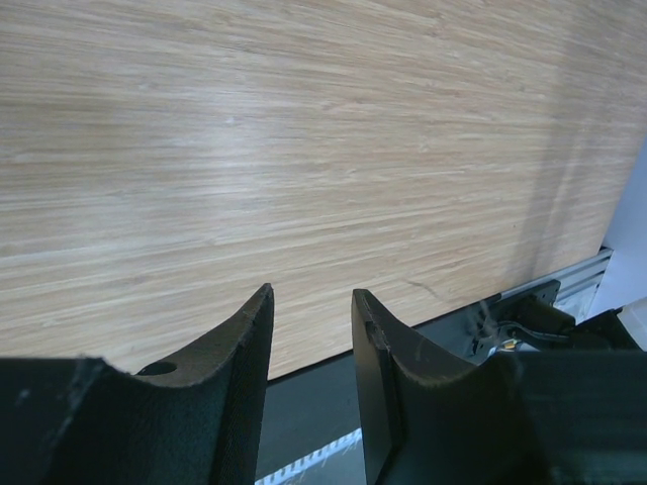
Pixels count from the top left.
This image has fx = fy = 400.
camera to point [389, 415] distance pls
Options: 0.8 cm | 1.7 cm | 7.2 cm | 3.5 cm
7.2 cm
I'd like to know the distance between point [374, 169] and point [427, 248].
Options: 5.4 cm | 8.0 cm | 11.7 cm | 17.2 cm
11.7 cm
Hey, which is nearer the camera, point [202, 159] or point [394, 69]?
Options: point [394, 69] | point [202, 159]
point [202, 159]
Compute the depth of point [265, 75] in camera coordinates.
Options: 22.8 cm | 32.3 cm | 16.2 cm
22.8 cm
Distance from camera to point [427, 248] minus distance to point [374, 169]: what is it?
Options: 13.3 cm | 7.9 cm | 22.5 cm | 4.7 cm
7.9 cm
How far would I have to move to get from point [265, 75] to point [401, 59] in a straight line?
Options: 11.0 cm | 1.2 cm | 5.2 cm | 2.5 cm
11.0 cm
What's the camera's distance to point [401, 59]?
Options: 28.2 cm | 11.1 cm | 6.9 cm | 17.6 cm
28.2 cm
